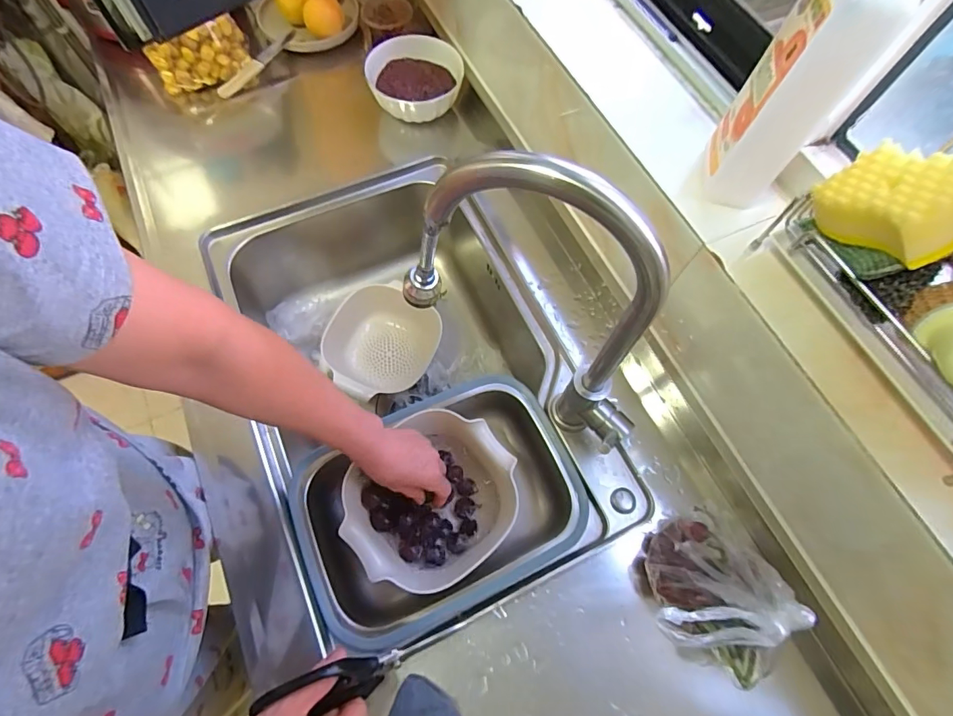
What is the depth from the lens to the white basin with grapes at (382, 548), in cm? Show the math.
Edges: (428, 409), (428, 595)
Real size parallel to the image plane ≈ 24.3 cm
Size in pixels = 595 - 409 = 186 px
Focal length ≈ 460 px
Distance = focal length * real size / size in pixels = 460 * 24.3 / 186 = 60.1 cm
